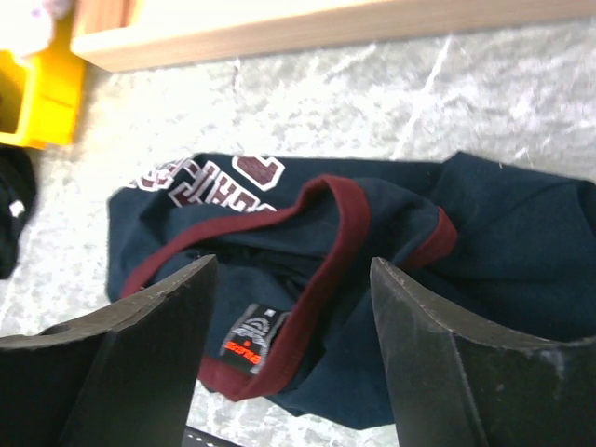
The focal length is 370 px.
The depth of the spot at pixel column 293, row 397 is 7.1 inches.
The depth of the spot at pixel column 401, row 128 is 11.5 inches.
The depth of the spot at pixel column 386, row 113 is 11.8 inches.
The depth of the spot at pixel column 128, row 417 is 3.1 inches.
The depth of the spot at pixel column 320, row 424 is 11.8 inches.
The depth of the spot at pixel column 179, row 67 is 15.9 inches.
